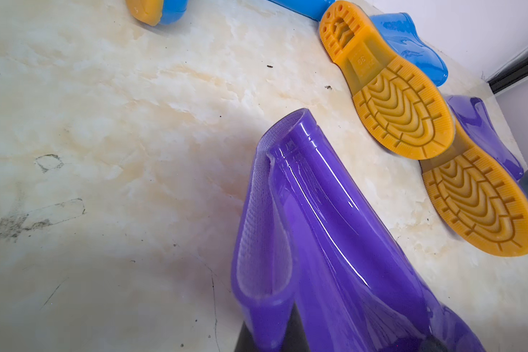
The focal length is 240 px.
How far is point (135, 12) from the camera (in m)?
0.212
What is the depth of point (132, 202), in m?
0.175
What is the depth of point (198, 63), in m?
0.251
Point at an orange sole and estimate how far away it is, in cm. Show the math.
Position in the image: (401, 107)
Opposite edges: (320, 24), (444, 151)
Apparent size = sqrt((444 - 320)^2 + (151 - 24)^2) = 177 px
Real size: about 23.6 cm
Depth = focal length * real size / apparent size = 240 * 23.6 / 177 = 32.0 cm
